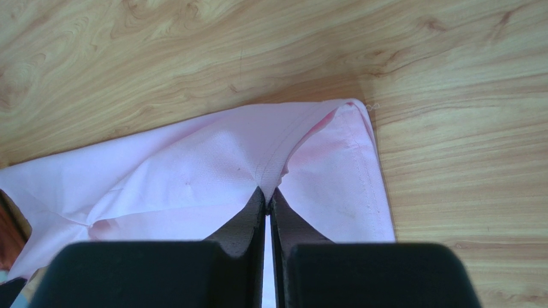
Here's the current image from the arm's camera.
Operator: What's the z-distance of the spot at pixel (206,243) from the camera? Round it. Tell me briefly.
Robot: Roughly 3 cm.
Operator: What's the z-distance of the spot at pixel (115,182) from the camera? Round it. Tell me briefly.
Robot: Roughly 36 cm.
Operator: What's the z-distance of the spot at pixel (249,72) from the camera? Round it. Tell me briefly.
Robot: Roughly 24 cm.
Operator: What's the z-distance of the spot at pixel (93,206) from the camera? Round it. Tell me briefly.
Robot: Roughly 38 cm.
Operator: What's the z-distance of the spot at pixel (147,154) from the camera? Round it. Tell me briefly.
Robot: Roughly 32 cm.
